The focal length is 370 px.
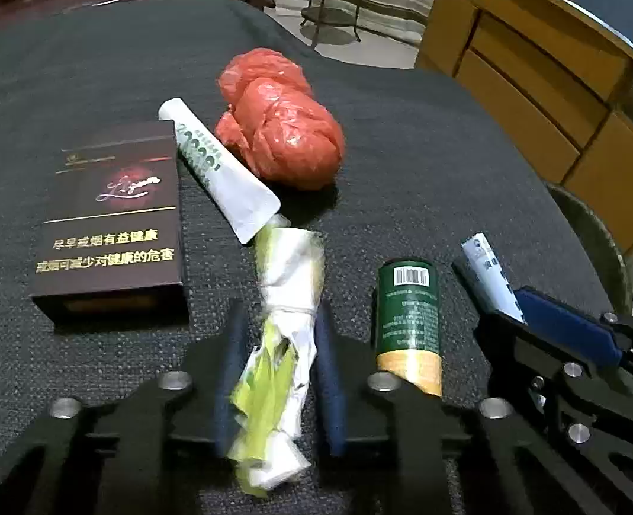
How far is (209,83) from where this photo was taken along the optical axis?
0.688 feet

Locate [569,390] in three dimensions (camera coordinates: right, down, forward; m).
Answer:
(0.077, 0.042, 0.086)

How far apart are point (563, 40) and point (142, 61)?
1178mm

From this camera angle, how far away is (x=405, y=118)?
0.728 feet

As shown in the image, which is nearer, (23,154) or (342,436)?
(342,436)

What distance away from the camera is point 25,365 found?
0.318 ft

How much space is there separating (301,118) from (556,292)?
153 millimetres

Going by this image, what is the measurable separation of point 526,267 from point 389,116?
12.5cm

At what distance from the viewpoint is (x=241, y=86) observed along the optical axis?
0.16 meters

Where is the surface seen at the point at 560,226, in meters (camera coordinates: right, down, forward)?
(0.153, -0.016, 0.192)

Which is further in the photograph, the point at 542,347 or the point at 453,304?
the point at 453,304

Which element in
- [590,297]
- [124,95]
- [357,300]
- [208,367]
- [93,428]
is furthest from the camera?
[124,95]

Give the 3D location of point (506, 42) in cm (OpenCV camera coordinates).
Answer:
(71.4, -74.7, 102.9)

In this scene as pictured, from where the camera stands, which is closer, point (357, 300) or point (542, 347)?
point (542, 347)

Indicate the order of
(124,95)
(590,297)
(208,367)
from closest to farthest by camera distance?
(208,367) → (590,297) → (124,95)

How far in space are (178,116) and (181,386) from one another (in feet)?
0.47

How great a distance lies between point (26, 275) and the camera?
115 millimetres

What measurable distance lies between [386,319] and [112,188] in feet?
0.36

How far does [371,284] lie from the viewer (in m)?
0.15

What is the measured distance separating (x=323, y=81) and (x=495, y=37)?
1.28 m

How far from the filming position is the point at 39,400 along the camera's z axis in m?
0.09

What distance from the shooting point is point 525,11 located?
2.844ft

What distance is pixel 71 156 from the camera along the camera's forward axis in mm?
128
